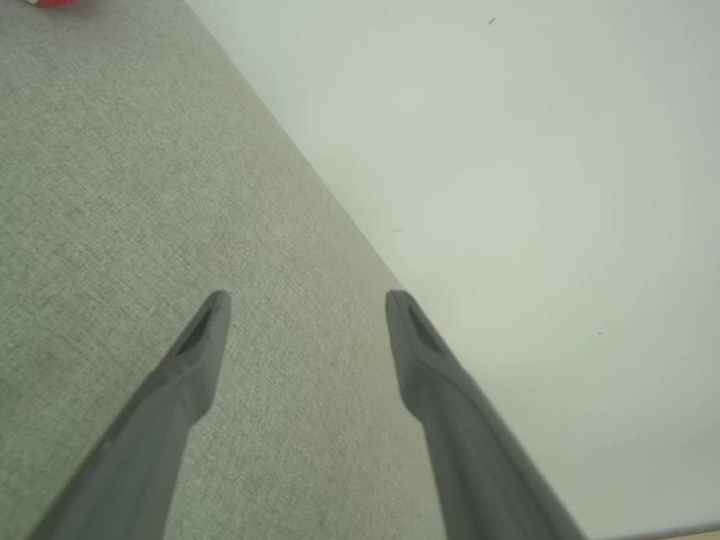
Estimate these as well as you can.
depth separation pixel (7,198) to pixel (190,139) (meters):
0.113
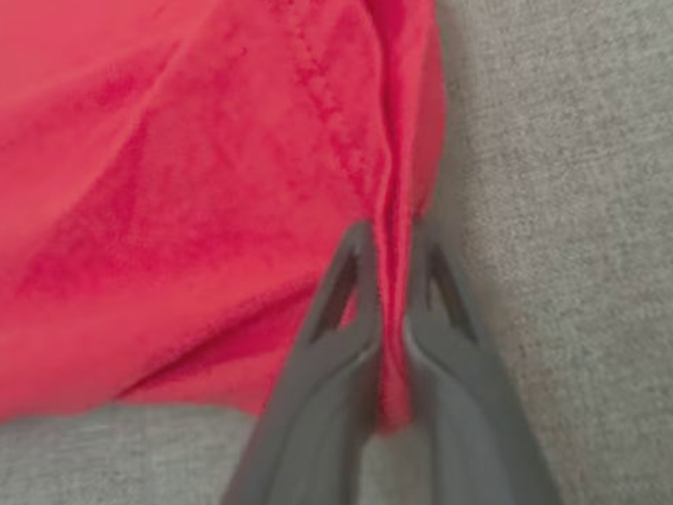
depth separation pixel (385,206) to pixel (181,9) (meters):
0.054
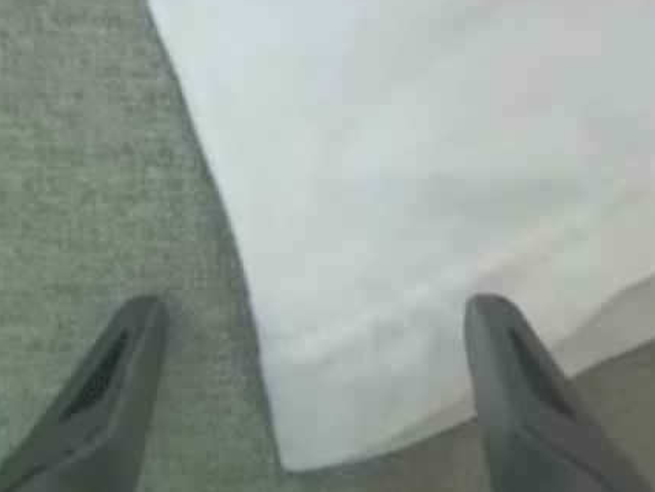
depth separation pixel (94,423) to pixel (238,335) (meters):
0.030
